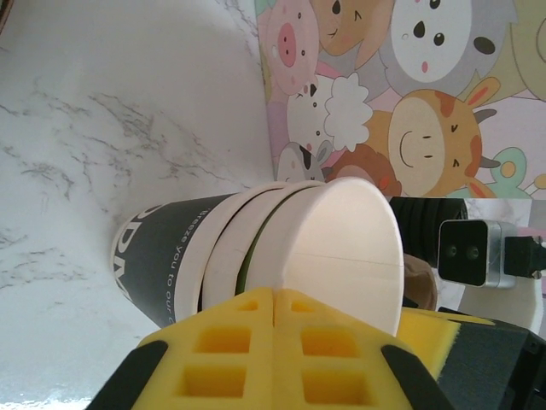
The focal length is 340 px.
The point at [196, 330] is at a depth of 7 cm.
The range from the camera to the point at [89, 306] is 20 cm.
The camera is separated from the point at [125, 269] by 18 cm.
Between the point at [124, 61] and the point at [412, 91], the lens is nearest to the point at [412, 91].
